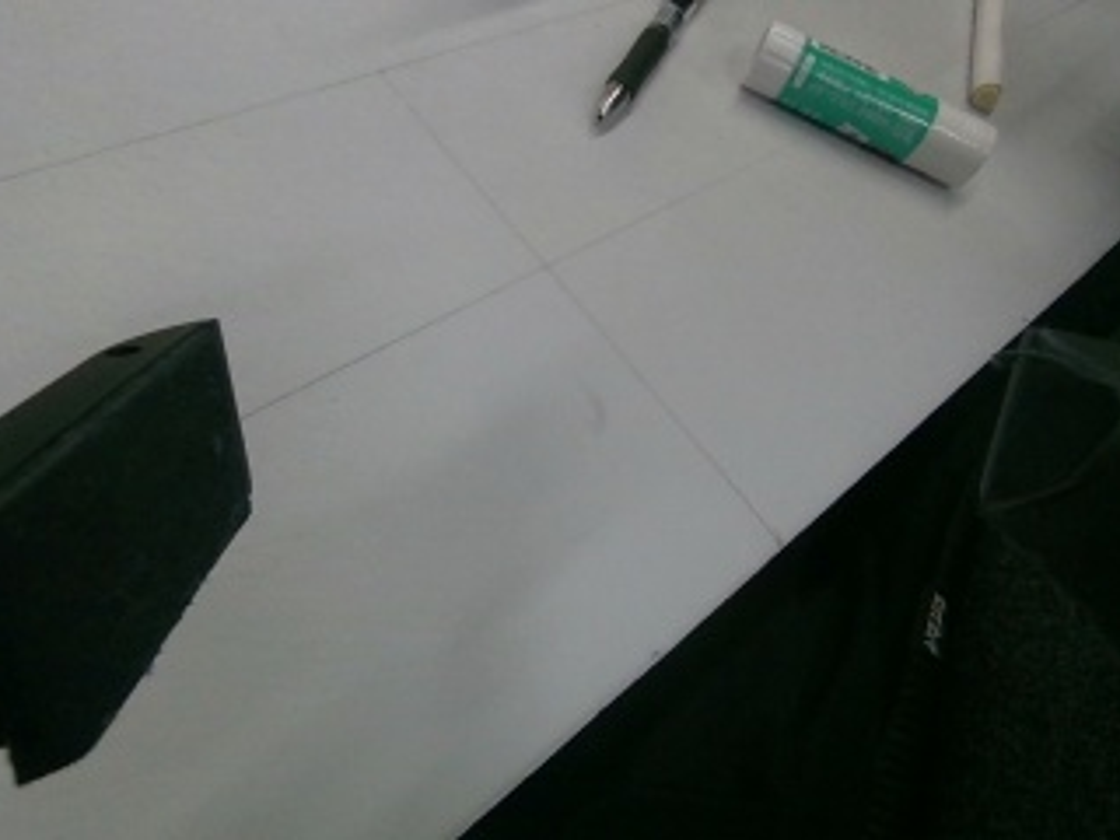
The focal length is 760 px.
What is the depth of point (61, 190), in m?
0.20
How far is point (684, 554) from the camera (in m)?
0.20
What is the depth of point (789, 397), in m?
0.23
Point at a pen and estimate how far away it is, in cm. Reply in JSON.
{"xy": [617, 89], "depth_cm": 26.8}
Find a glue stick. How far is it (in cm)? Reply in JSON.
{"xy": [932, 134], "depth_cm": 28.4}
